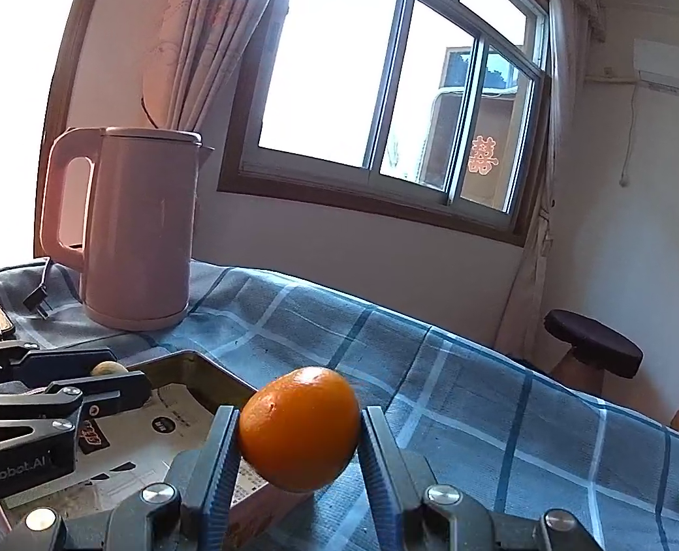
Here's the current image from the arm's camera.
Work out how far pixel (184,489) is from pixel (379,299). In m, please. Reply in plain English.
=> Roughly 1.66m in a straight line.
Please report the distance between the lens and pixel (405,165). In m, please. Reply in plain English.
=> Depth: 1.71m.
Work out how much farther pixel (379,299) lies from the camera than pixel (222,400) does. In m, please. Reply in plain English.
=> Depth difference is 1.42m.
